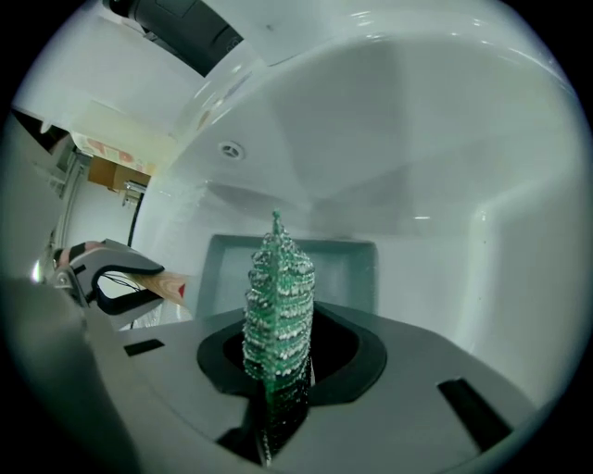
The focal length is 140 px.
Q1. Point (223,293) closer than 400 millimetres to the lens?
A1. yes

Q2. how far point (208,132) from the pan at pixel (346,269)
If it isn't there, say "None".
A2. roughly 203 millimetres

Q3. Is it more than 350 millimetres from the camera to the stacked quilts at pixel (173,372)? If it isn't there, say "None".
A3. None

